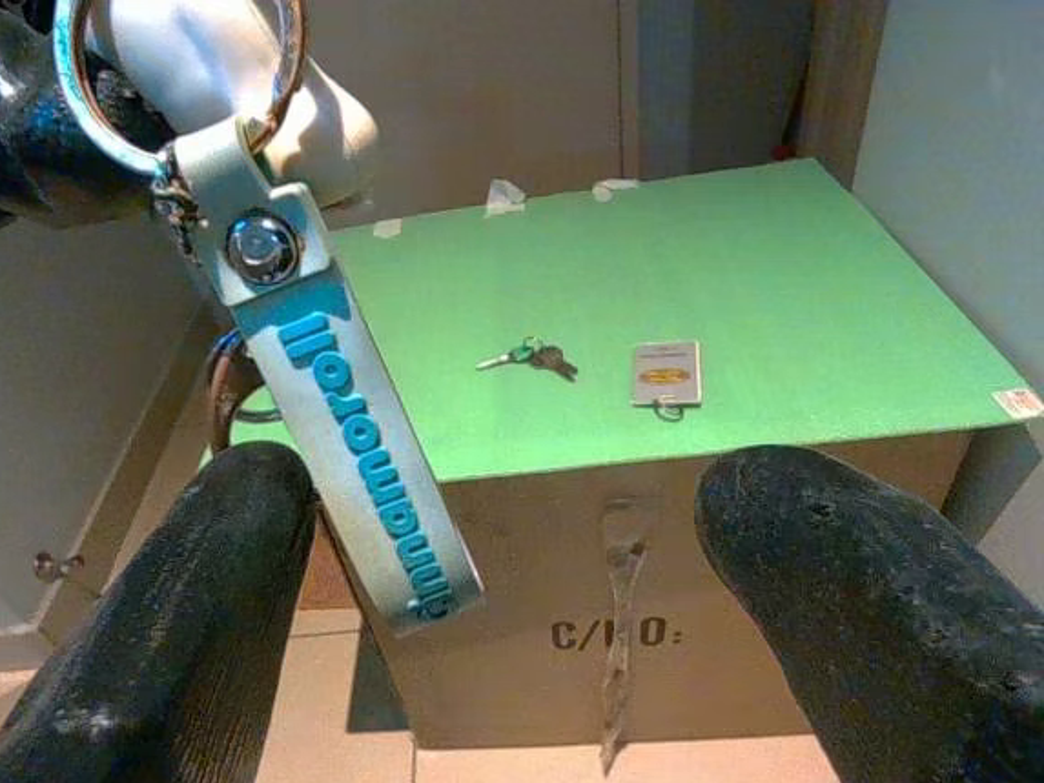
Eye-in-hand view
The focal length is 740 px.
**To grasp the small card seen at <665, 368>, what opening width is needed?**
about 50 mm

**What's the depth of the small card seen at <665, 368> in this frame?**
about 568 mm

